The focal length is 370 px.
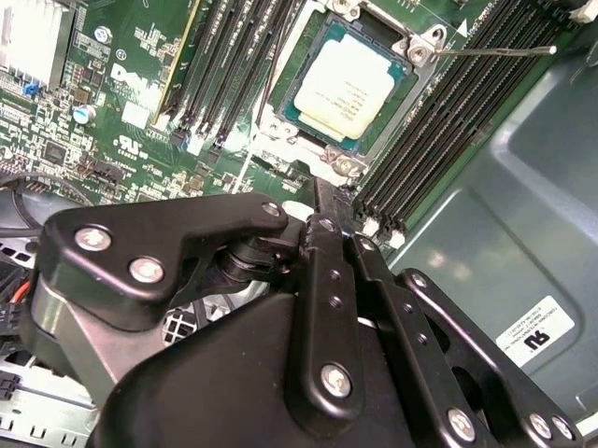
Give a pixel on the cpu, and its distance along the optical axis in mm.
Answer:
(341,89), 192 mm

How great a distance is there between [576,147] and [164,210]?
0.181m

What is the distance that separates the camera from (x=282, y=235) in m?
0.116

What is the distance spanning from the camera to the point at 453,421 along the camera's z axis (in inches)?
2.59

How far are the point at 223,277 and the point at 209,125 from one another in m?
0.124

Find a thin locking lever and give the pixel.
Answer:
(495, 51)

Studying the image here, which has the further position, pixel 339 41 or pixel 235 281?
pixel 339 41

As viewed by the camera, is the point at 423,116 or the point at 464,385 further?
the point at 423,116

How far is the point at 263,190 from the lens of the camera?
0.234 m

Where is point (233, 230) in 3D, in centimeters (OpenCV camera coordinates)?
(-1.7, 0.2, 9.7)

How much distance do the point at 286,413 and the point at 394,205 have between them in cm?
19.2

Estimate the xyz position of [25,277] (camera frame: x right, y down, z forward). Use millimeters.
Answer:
(-152, 31, 205)

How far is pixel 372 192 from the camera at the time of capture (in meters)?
0.231

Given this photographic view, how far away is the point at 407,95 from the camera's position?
0.661 ft

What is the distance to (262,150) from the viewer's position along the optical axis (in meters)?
0.219

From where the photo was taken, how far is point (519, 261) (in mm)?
165

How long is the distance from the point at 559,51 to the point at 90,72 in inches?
9.73

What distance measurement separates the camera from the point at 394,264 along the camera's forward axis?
25.6 centimetres
